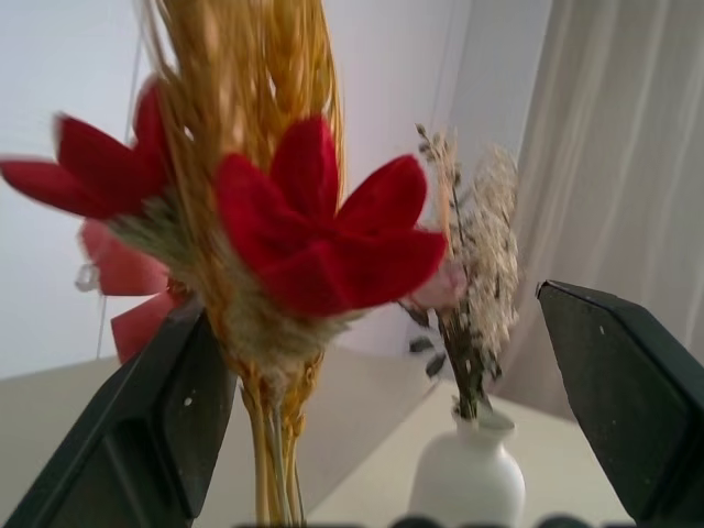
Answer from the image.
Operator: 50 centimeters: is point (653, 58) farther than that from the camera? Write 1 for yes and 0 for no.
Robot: 1
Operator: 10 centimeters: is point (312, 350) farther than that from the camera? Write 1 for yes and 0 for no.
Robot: 0
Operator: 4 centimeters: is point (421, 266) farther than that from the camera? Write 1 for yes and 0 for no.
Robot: 1
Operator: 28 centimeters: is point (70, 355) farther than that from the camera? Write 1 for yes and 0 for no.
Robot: 1
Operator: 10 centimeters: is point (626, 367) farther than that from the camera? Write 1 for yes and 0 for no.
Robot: 0
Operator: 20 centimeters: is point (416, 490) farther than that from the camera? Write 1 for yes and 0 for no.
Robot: 1
